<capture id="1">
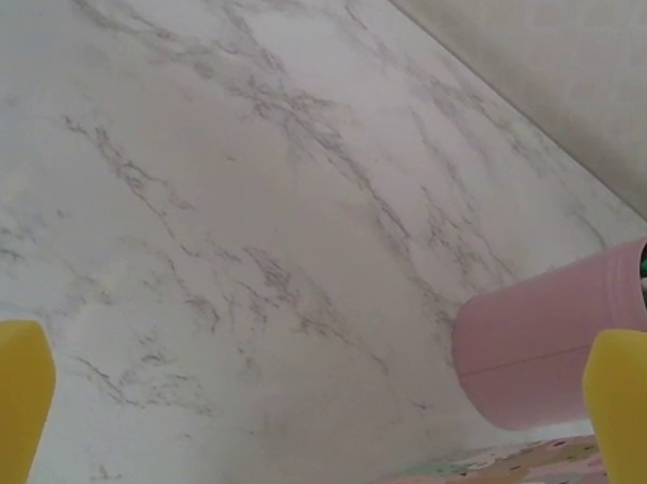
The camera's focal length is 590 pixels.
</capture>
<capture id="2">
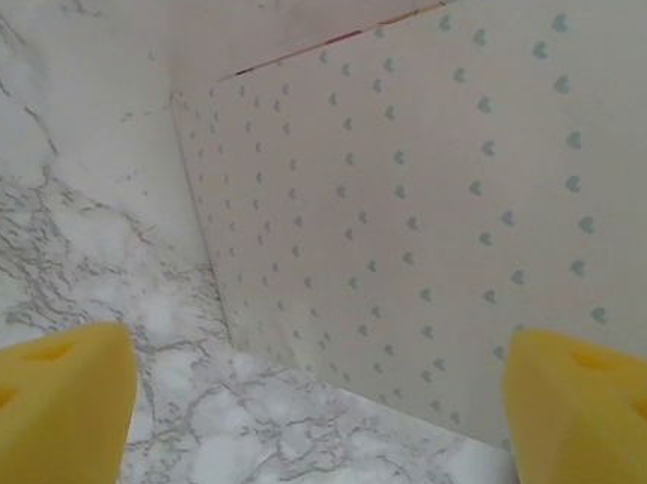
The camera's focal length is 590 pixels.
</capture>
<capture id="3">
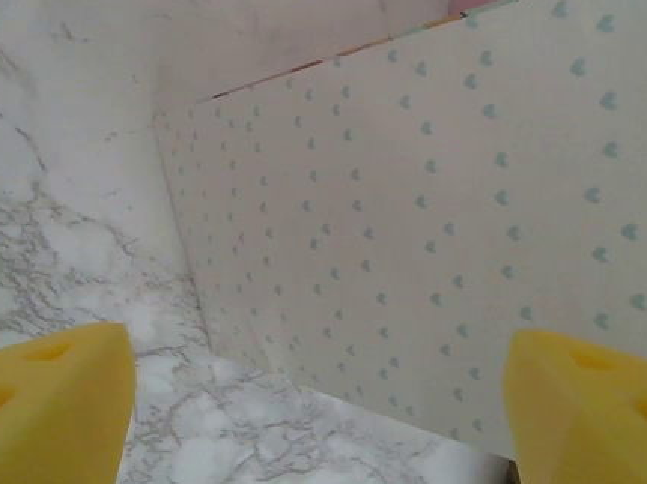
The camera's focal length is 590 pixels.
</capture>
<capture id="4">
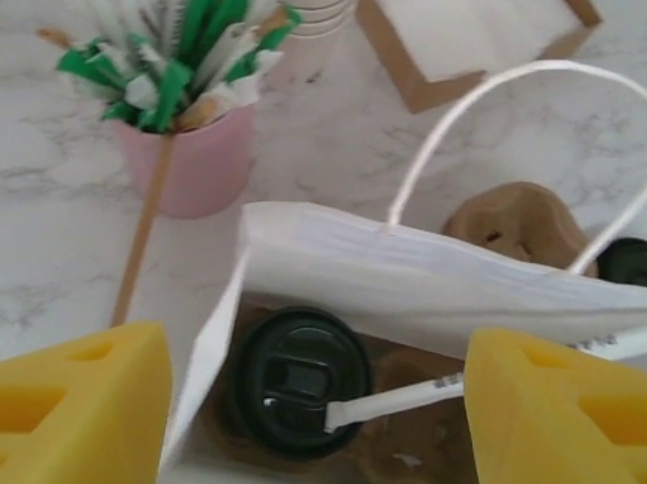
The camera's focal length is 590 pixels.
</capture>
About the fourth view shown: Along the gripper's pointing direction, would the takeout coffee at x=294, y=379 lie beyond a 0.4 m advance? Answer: no
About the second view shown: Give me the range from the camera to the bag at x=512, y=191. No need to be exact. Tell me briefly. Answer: The depth of the bag at x=512, y=191 is 0.13 m.
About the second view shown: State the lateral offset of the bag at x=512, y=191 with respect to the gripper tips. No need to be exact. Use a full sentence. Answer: Relative to the jaws, the side-to-side position of the bag at x=512, y=191 is 0.04 m right.
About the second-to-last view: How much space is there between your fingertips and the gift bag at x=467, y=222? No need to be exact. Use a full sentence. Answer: Distance from the claw tips to the gift bag at x=467, y=222 is estimated at 0.06 m.
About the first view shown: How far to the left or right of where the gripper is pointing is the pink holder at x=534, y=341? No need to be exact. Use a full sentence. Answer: The side offset from the fingertips to the pink holder at x=534, y=341 works out to 0.14 m right.
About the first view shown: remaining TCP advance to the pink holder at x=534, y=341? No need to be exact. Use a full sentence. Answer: Looking down the gripper's axis, the fingertips are behind the pink holder at x=534, y=341 by 0.22 m.
